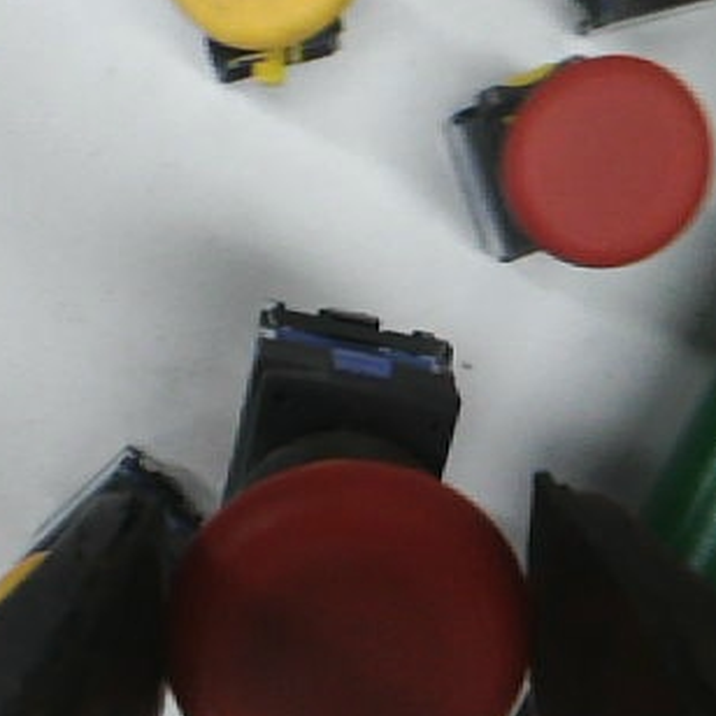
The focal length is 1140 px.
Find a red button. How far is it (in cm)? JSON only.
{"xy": [349, 652], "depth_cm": 11.7}
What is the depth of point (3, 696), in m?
0.078
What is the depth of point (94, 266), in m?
0.276
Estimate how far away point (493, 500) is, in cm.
29.0
